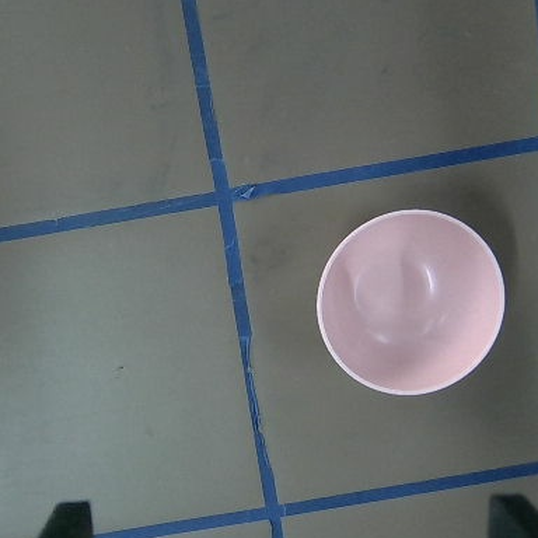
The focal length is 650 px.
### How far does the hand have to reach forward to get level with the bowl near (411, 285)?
approx. 30.6 centimeters

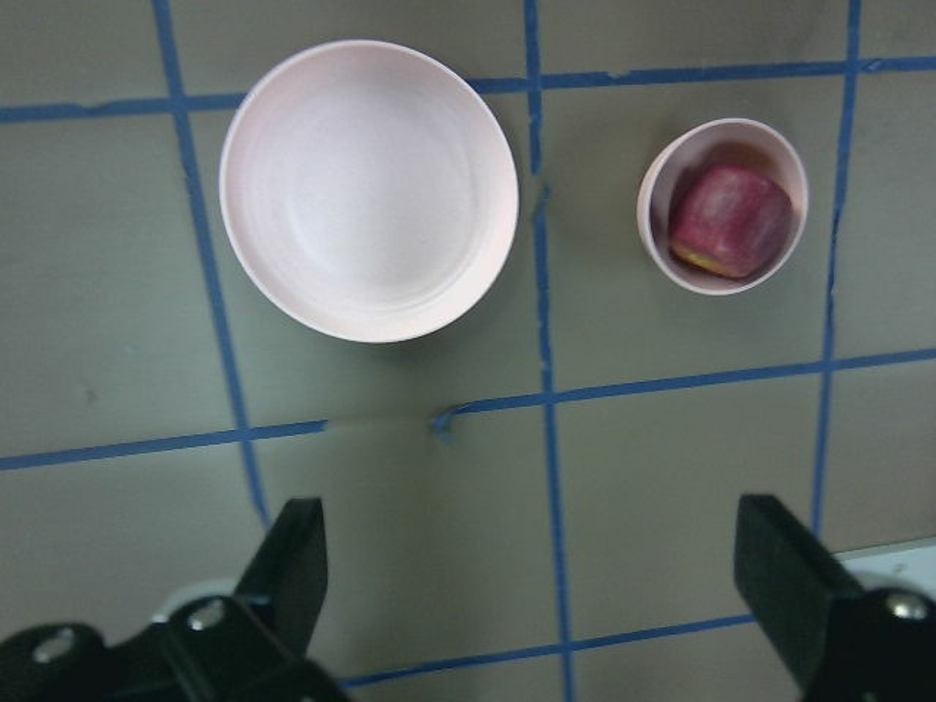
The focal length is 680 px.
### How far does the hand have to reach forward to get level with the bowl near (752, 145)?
approx. 36.4 centimeters

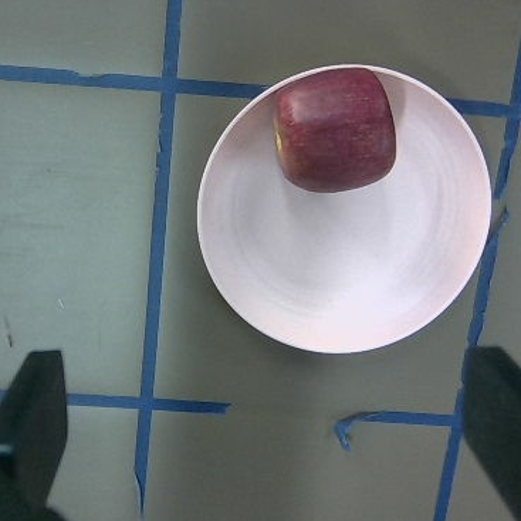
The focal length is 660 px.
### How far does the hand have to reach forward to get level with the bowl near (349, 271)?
approx. 31.0 centimeters

